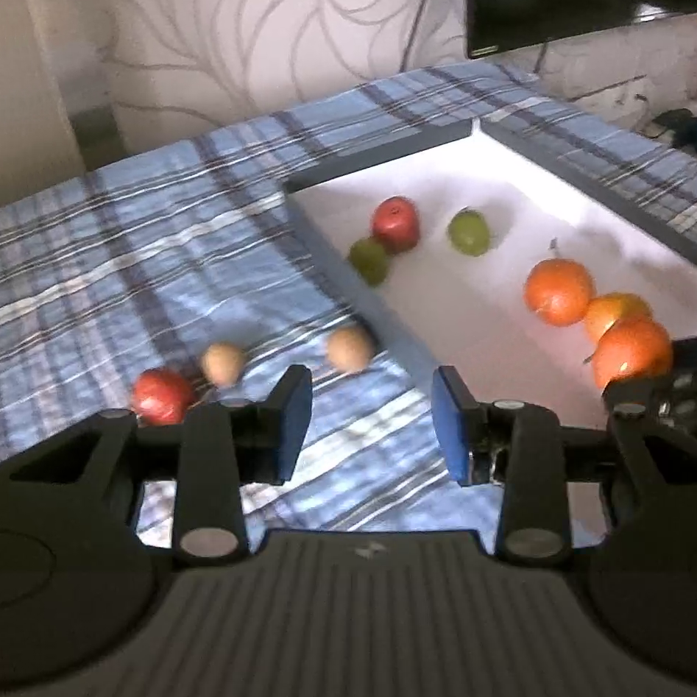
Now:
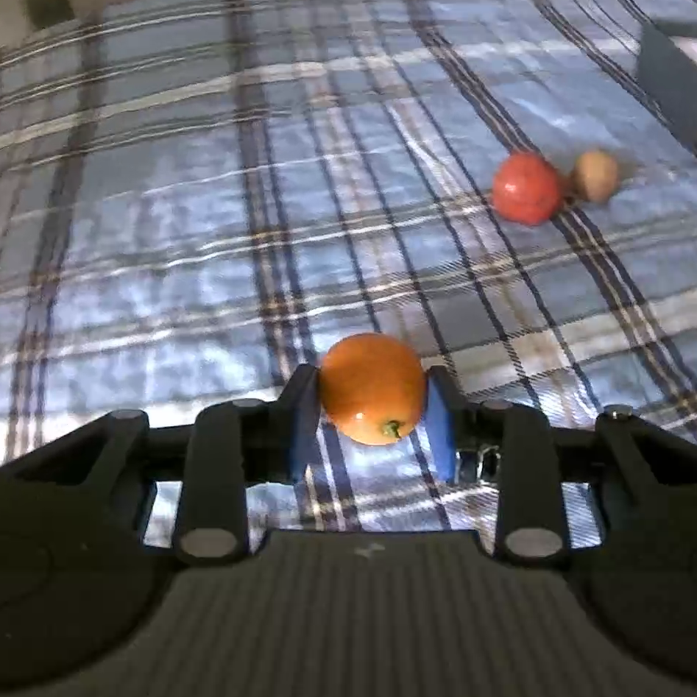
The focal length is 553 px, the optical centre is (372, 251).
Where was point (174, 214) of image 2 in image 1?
out of view
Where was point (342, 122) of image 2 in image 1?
[46, 357]
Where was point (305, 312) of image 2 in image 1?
hidden
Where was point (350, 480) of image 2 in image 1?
hidden
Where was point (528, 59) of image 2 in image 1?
[195, 245]
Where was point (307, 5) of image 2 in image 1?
[19, 239]
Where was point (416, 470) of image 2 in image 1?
hidden
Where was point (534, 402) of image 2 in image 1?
hidden
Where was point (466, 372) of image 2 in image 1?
hidden
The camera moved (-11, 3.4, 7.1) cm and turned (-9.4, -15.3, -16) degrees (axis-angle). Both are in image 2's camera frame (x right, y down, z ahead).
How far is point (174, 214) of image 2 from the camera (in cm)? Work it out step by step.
Same point in image 1: out of view, so can't triangulate
Estimated depth ≈ 24.1 cm
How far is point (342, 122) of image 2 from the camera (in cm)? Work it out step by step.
Same point in image 1: (46, 357)
Lens distortion: too large to triangulate
Estimated depth ≈ 28.4 cm
